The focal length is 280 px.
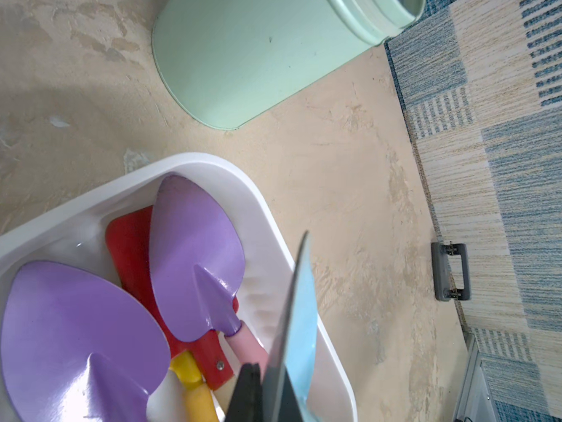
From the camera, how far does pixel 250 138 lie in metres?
0.274

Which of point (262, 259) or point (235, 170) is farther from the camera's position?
point (262, 259)

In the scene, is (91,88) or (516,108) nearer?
(91,88)

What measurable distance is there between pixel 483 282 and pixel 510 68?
0.399m

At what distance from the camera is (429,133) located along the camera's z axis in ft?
2.006

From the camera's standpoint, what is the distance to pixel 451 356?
56.9 cm

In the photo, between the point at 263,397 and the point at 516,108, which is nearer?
the point at 263,397

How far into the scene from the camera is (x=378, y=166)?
18.30 inches

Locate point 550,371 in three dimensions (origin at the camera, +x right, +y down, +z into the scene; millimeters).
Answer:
(561, 315, 620)

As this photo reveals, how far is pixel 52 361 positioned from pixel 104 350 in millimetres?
23

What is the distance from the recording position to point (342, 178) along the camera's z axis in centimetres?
38.5

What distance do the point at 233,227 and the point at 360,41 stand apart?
0.127 metres

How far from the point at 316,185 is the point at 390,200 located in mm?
196

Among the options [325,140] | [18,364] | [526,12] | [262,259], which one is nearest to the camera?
[18,364]

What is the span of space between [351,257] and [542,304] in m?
0.494

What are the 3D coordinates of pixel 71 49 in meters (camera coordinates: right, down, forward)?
(-0.134, -0.096, 0.174)

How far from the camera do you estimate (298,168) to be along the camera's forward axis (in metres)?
0.321

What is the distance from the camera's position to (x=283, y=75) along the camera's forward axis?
181 mm

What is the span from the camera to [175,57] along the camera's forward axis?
200mm

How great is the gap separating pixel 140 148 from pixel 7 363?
5.16 inches

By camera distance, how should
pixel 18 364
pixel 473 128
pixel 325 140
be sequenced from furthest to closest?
pixel 473 128 > pixel 325 140 > pixel 18 364

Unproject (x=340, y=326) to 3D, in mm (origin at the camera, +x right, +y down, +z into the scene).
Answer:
(67, 126, 330)

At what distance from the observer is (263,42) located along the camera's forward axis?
163mm
